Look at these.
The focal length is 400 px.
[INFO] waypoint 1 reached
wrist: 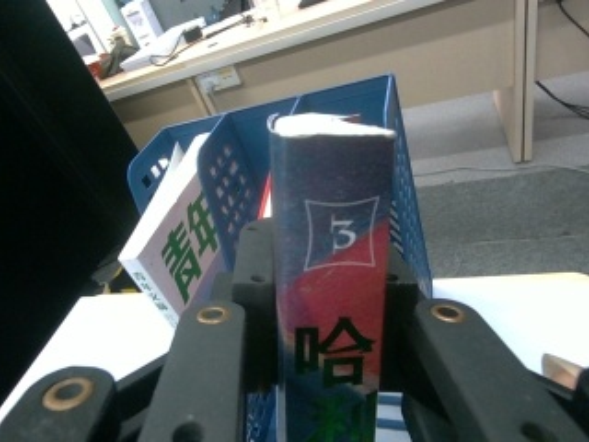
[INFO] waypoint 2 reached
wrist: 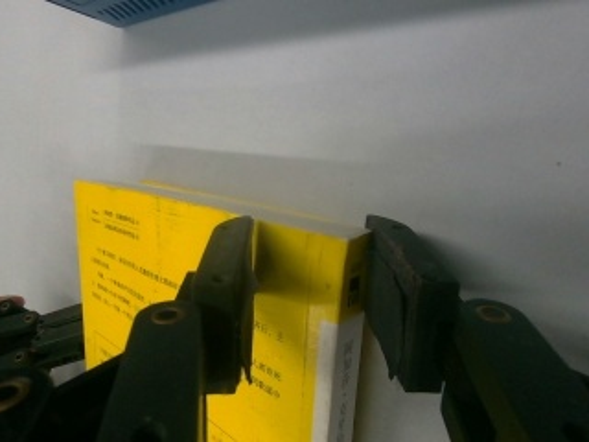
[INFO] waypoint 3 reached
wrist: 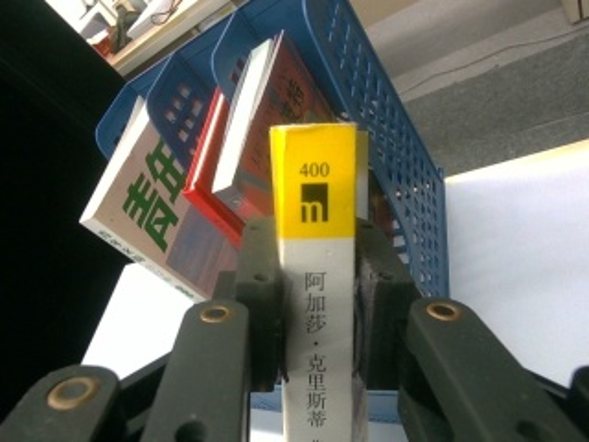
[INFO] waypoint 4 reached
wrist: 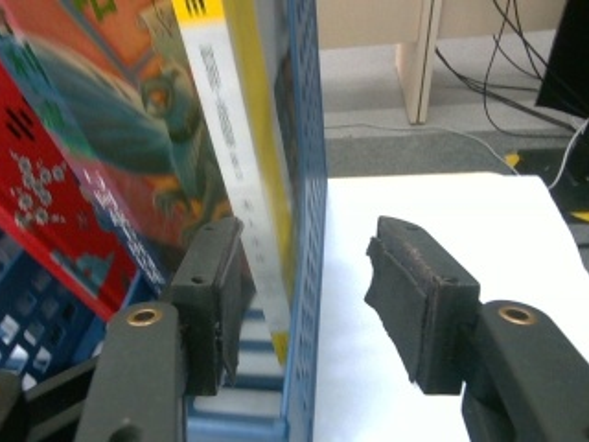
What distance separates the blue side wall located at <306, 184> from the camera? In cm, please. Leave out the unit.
22

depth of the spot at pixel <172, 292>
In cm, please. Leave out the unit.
7

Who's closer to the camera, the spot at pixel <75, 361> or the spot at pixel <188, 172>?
spot at pixel <188, 172>

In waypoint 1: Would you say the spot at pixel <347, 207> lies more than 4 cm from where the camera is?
Yes.

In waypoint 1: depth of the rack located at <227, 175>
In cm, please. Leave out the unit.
40

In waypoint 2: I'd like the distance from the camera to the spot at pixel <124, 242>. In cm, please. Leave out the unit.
16

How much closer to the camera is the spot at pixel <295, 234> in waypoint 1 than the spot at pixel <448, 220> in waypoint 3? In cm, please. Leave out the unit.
37

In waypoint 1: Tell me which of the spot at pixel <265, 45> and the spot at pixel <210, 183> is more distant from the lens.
spot at pixel <265, 45>

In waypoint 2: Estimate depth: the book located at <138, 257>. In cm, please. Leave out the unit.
16

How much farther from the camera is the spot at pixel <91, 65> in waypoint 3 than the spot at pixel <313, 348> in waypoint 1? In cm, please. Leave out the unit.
130

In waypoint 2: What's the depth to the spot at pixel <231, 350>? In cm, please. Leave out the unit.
7

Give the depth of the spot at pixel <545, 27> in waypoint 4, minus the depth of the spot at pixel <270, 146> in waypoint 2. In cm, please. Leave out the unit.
118

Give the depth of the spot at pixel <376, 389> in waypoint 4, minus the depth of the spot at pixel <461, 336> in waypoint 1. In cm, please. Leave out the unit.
17

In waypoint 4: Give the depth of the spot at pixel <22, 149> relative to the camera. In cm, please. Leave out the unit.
18

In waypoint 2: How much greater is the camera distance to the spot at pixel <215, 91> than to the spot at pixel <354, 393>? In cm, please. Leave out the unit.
5

